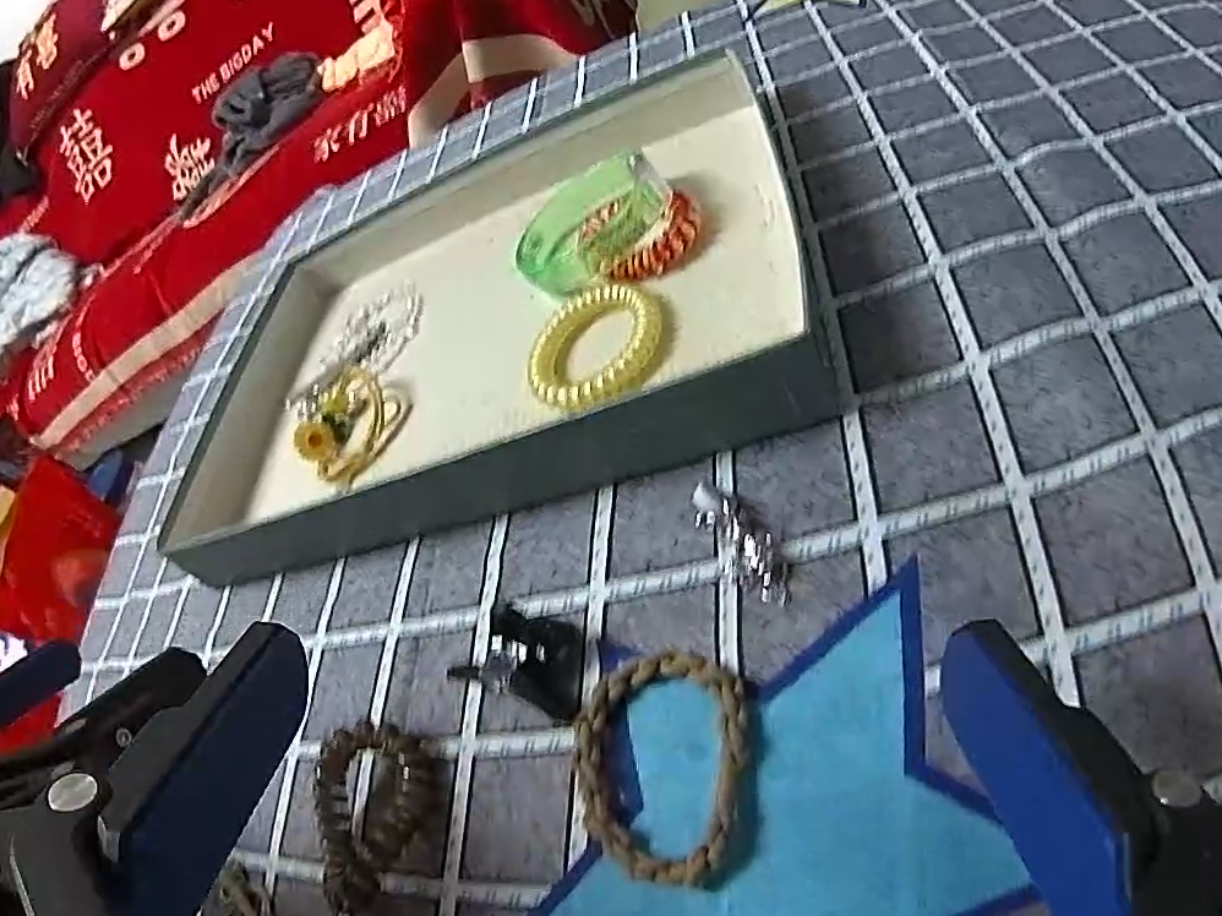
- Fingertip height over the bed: 6.1 centimeters
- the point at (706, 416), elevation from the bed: 1.8 centimeters
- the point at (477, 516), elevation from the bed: 0.0 centimeters
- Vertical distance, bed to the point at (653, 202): 2.3 centimeters
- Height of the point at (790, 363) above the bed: 2.8 centimeters
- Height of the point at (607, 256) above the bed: 1.6 centimeters
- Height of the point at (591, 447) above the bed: 2.1 centimeters
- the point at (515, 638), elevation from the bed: 1.7 centimeters
